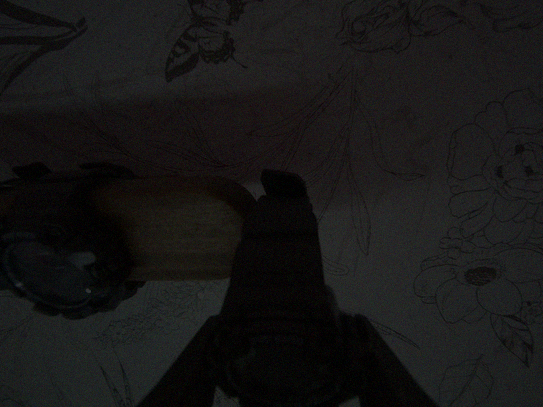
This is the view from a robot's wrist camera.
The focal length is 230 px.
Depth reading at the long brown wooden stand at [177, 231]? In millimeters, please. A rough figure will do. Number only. 113
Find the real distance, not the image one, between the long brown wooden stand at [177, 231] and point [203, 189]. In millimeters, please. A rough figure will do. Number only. 25
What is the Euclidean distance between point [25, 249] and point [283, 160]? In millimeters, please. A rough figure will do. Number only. 148
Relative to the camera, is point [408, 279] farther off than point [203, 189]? Yes
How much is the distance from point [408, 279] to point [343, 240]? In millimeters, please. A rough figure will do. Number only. 61
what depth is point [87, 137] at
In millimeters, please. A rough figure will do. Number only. 208
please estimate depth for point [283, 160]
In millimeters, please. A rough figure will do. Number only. 184
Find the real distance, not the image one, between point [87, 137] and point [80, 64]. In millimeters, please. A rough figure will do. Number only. 55
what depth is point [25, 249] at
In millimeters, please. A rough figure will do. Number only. 105
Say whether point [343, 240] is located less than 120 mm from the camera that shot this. No
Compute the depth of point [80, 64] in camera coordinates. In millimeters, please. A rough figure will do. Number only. 200
